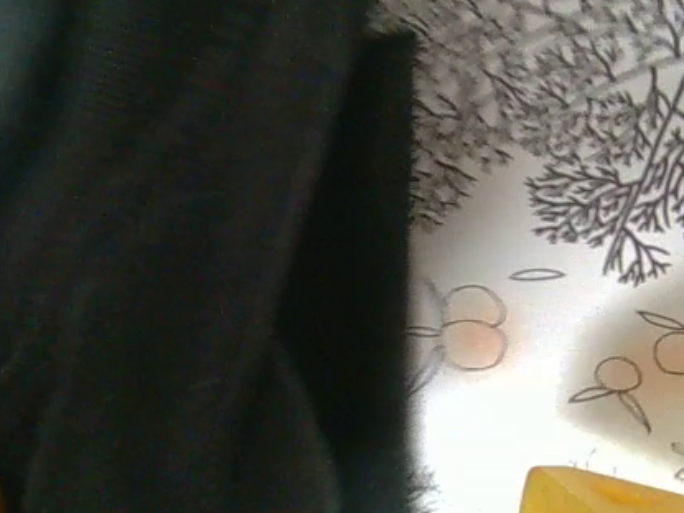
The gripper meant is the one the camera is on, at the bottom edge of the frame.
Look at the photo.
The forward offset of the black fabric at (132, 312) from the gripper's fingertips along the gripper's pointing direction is 1.5 cm.
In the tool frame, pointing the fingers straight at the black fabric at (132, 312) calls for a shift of 2.0 cm left and 2.3 cm up.
